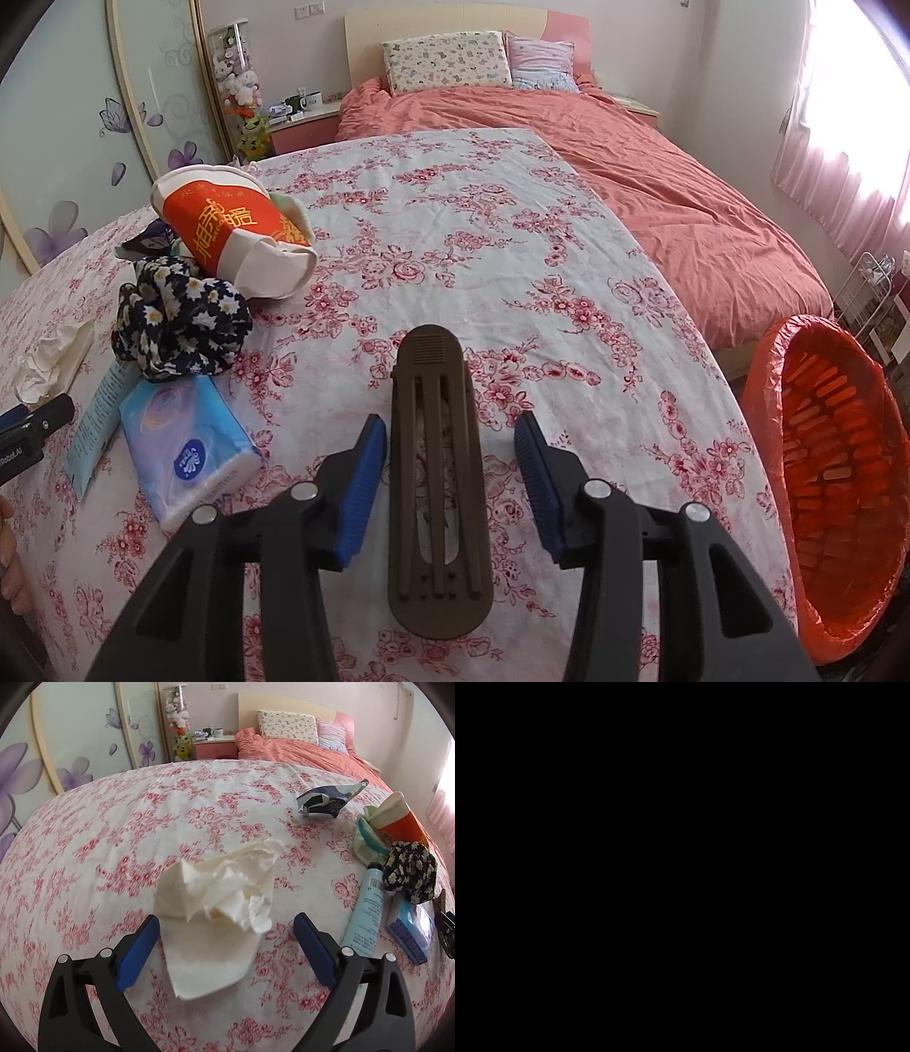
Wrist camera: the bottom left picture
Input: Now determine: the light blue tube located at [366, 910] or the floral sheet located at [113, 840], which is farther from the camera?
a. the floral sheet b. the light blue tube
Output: a
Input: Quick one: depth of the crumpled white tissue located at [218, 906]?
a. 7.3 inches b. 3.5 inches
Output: b
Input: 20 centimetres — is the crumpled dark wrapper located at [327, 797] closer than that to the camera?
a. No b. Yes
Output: b
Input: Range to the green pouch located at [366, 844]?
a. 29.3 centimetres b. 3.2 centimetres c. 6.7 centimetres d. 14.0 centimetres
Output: d
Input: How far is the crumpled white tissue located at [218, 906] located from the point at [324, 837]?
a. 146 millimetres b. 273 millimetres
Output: a
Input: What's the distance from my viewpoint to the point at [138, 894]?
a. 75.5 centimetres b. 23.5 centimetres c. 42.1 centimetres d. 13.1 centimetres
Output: d
